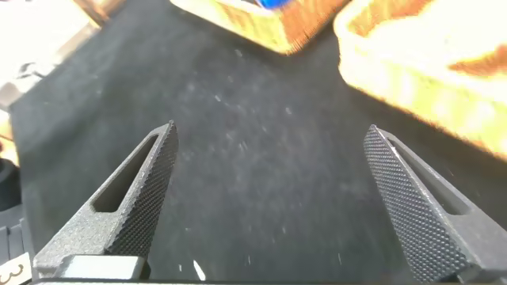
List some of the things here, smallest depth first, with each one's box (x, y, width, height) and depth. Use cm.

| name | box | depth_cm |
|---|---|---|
| yellow wicker basket | [334, 0, 173, 160] | 20.7 |
| yellow wicker basket | [170, 0, 179, 55] | 34.6 |

